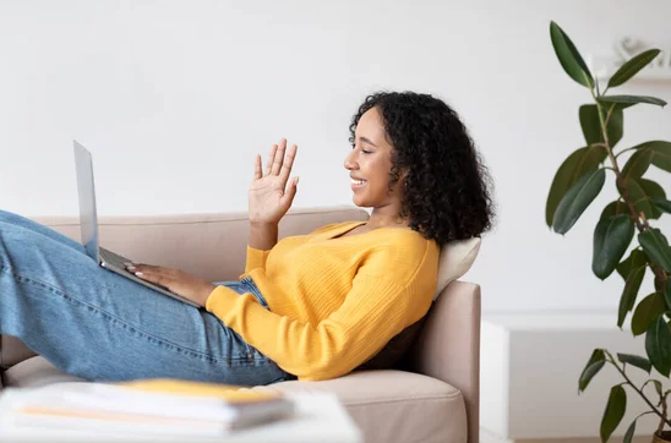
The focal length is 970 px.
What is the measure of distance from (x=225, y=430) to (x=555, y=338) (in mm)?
2048

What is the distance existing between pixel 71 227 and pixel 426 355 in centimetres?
97

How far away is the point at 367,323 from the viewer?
1.91 meters

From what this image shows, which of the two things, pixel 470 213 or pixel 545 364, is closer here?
pixel 470 213

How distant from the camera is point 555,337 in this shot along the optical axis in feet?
9.67

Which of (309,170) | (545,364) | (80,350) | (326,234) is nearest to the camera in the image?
(80,350)

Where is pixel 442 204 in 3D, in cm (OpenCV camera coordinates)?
(23, -4, 212)

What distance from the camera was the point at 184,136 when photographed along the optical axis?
11.0ft

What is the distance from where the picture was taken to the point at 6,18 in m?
3.19

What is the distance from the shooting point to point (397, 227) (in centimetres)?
219

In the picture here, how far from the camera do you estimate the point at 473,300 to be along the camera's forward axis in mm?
2023

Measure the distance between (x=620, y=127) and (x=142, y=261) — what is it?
1268 mm

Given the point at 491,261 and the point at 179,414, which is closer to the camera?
the point at 179,414

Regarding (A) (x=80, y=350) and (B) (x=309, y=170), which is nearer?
(A) (x=80, y=350)

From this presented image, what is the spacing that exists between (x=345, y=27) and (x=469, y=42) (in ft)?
1.56

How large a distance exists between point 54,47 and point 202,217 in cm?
110

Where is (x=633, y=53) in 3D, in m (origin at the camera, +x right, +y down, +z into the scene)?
(1.14, -0.64, 3.69)

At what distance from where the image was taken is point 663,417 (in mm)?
2571

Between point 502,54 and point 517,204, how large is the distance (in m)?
0.57

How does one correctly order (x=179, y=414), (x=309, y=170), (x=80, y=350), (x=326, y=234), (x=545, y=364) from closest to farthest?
1. (x=179, y=414)
2. (x=80, y=350)
3. (x=326, y=234)
4. (x=545, y=364)
5. (x=309, y=170)

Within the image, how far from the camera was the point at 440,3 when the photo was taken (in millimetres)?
3548

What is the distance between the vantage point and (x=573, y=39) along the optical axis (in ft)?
12.1

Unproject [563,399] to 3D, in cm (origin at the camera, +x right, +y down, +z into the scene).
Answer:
(70, 54, 295)
